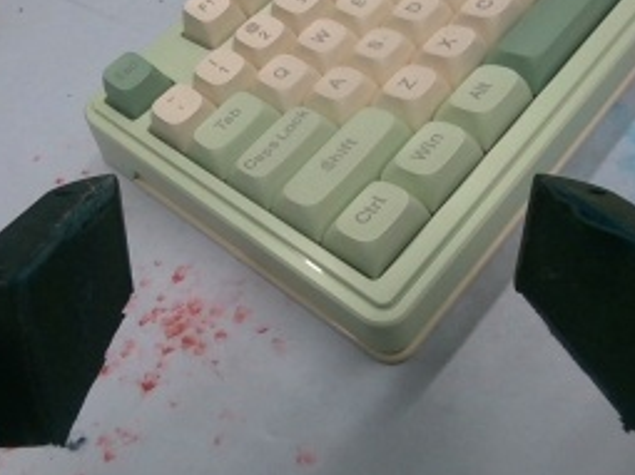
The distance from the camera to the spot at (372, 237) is 0.129 m.
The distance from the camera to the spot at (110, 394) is 0.156 m.
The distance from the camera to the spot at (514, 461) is 0.121 m.
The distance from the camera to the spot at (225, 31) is 0.190 m.
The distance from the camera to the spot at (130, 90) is 0.176 m.
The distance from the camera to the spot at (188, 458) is 0.140 m.
